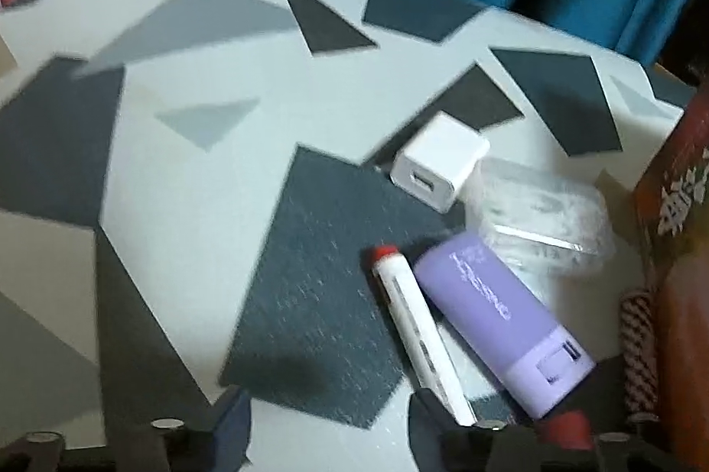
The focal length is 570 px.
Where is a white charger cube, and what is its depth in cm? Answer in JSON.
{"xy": [440, 170], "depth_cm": 29.0}
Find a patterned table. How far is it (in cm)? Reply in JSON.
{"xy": [108, 221], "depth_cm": 26.6}
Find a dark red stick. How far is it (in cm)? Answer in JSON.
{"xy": [567, 426], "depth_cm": 21.8}
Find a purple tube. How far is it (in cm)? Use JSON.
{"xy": [499, 311], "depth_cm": 24.2}
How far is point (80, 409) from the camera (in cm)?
20.9
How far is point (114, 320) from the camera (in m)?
0.236
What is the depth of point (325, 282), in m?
0.266
